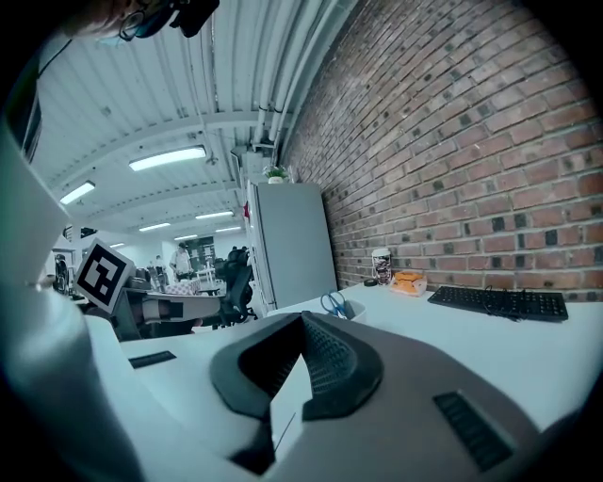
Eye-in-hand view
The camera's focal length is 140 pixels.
What distance is the container at column 350, row 308 from the camera at in cm? A rough figure will do. Digits only.

38

What distance is there between the container at column 350, row 308 and pixel column 358, row 250 in cm? A rough figure will do. Digits only.

55

Looking at this photo, what's the depth of pixel column 415, row 177 in cm? A rough figure will do. Digits only.

46

Please report the distance between the lens and pixel column 177, row 176. Measure in cm. A rough figure will do. Digits only.

222

Okay, pixel column 412, row 143 versus pixel column 235, row 280: which one's closer to the camera?

pixel column 412, row 143

What's the z-distance of pixel column 358, row 250 from the camera in cm? A rough figure will do. Digits only.

87

